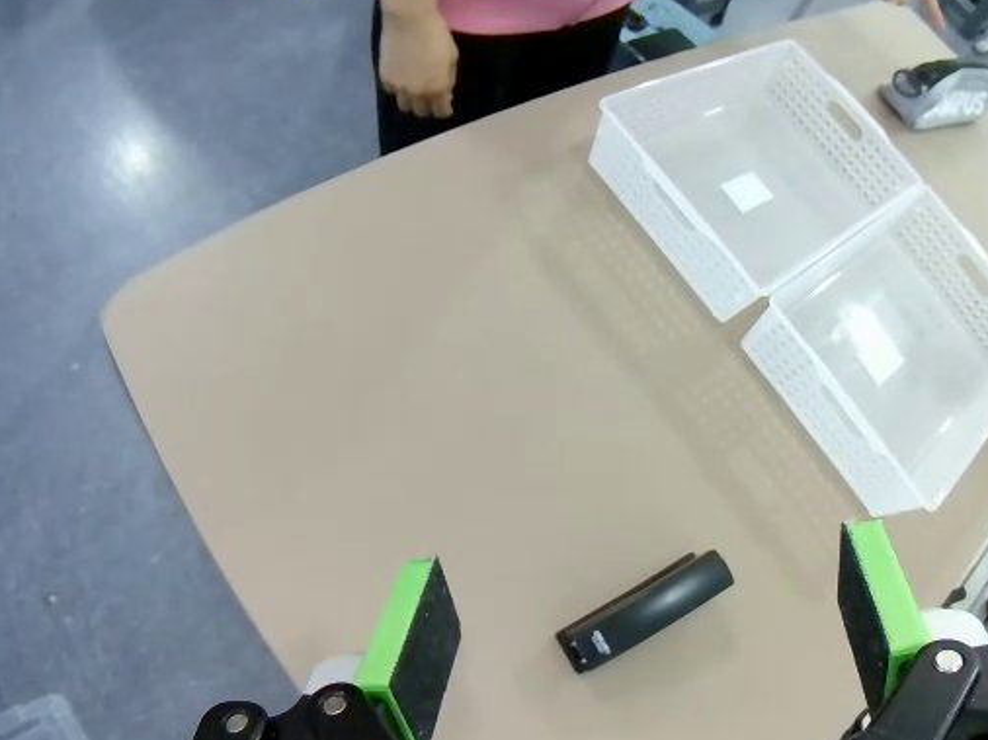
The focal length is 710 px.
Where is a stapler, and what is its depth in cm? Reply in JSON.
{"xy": [645, 612], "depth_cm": 43.5}
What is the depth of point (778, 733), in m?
0.466
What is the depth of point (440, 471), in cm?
47.5
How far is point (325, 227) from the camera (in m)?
0.523
